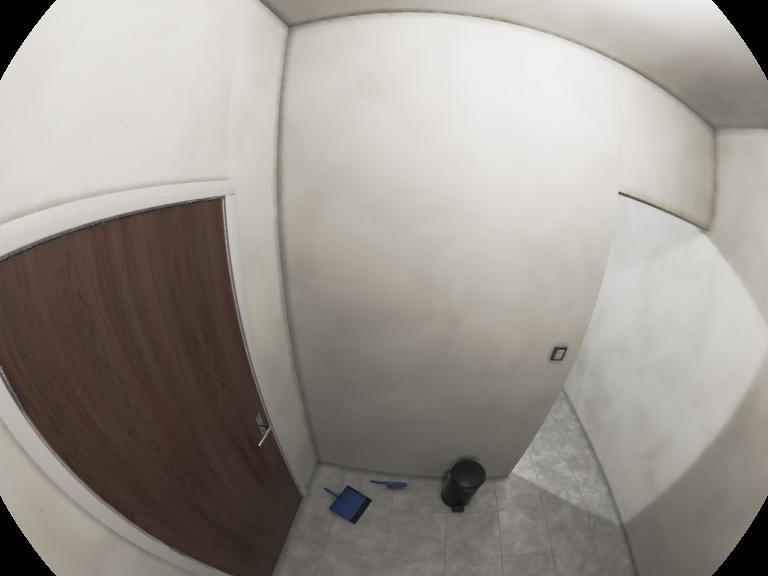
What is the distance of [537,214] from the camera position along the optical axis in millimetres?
933

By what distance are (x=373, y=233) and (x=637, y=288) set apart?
223.0 centimetres

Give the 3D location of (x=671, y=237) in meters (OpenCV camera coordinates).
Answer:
(2.116, -0.372, 1.070)

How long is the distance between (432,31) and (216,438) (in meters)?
1.797

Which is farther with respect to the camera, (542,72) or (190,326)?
(542,72)

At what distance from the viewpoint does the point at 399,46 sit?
75.6 cm

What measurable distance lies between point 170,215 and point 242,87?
542 mm

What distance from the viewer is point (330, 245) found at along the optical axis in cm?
111.5

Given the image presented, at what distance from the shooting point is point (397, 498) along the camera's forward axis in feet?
4.959

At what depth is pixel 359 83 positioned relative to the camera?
843 millimetres

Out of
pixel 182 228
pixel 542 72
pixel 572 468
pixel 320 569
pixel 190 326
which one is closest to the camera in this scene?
pixel 182 228

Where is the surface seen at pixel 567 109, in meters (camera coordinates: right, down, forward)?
(0.775, -0.754, 0.737)

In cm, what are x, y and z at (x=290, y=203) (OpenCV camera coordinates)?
(-41.2, -37.2, 107.0)

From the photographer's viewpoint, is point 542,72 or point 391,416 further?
point 391,416

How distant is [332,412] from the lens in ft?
4.939

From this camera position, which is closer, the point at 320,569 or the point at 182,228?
the point at 182,228

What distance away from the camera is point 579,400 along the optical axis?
6.922ft

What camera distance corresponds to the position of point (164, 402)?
0.504 m

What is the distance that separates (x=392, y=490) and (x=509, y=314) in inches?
61.79

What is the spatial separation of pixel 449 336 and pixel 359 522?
1.484 metres

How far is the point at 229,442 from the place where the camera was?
77.9cm

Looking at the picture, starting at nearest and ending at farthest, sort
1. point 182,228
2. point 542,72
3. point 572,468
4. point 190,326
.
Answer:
point 182,228 → point 190,326 → point 542,72 → point 572,468

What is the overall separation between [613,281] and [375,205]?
7.799 feet
